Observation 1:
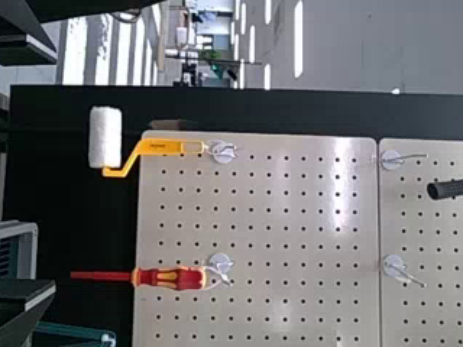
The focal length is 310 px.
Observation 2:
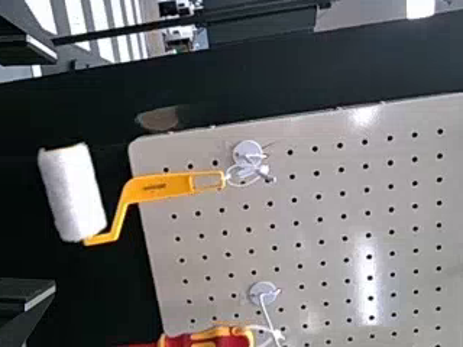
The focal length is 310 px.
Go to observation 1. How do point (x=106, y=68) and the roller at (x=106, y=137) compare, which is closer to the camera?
the roller at (x=106, y=137)
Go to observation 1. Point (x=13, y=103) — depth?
55cm
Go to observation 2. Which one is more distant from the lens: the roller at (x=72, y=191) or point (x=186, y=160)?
point (x=186, y=160)
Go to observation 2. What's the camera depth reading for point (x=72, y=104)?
39cm
